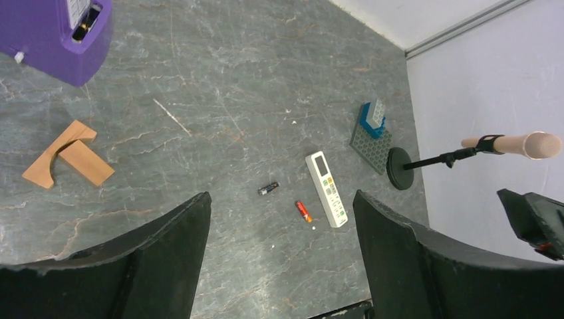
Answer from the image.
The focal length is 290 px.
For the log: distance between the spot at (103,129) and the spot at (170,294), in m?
0.323 meters
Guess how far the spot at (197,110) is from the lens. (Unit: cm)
43.1 centimeters
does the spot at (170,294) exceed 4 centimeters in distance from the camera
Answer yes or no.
yes
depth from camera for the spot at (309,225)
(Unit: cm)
52.7 centimeters
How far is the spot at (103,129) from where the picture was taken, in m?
0.346 meters
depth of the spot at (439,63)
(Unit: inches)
35.9 inches
